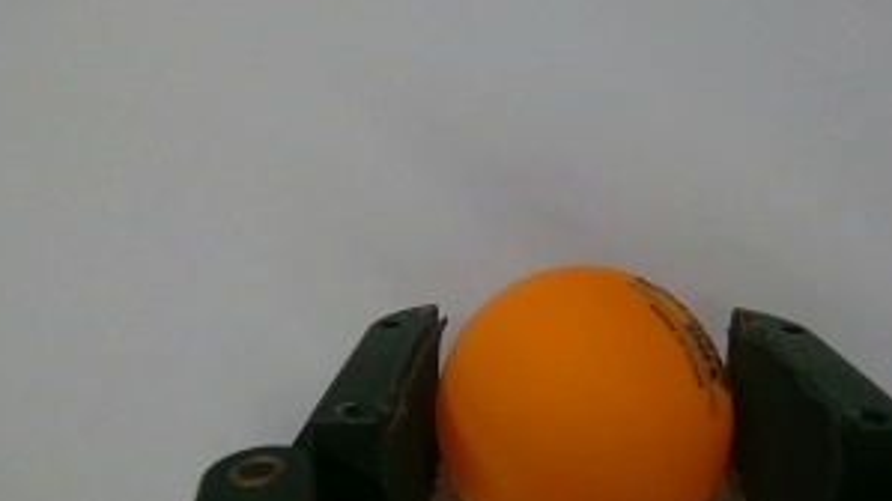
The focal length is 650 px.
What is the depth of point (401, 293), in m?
0.12
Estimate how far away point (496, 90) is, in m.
0.15
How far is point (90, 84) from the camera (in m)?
0.15
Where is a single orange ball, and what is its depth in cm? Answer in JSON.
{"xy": [583, 413], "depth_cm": 7.0}
